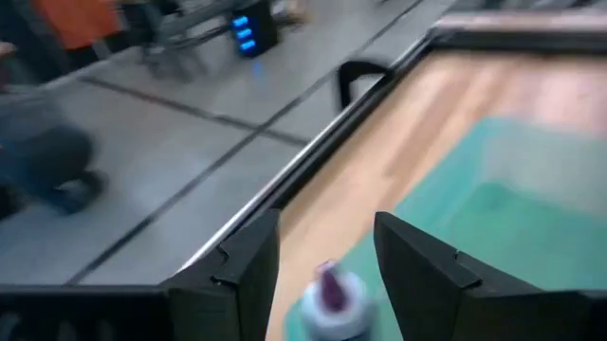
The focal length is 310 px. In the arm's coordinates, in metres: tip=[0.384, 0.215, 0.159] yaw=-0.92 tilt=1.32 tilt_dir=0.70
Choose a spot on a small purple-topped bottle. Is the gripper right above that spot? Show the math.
Small purple-topped bottle: at (331, 298)
Where the gripper would land: (350, 309)
Error right in the picture ≈ -0.007 m
Error up in the picture ≈ 0.000 m
Picture right, in the arm's axes = (cos(yaw), sin(yaw)) = (cos(-0.92), sin(-0.92)) = (0.606, -0.796)
Picture up, in the arm's axes = (-sin(yaw), cos(yaw)) = (0.796, 0.606)
Move = error right * picture right + error up * picture up = -0.007 * (0.606, -0.796) + 0.000 * (0.796, 0.606) = (-0.004, 0.006) m
Goal = tip + move = (0.384, 0.215) + (-0.004, 0.006) = (0.380, 0.221) m
Distance to move = sqrt((-0.004)^2 + 0.006^2) = 0.007 m
Lined up (within 0.02 m)? 0.007 < 0.02, so yes
